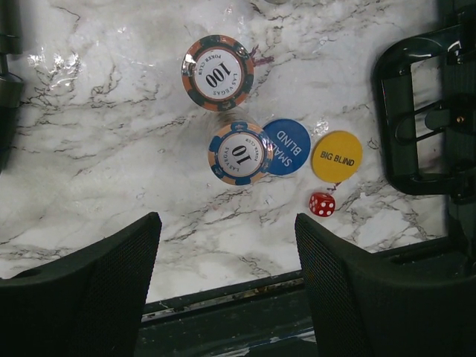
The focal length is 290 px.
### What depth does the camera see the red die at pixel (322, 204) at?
0.260 m

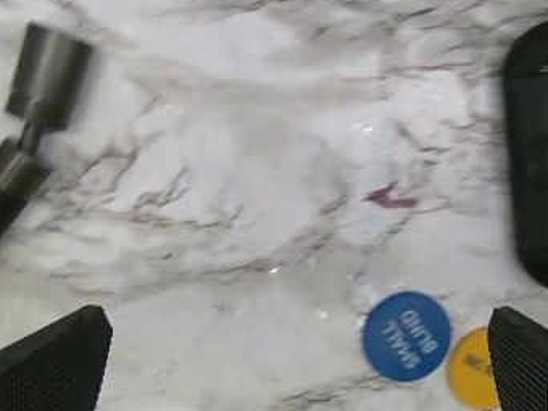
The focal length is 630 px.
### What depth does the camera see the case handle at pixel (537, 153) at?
0.314 m

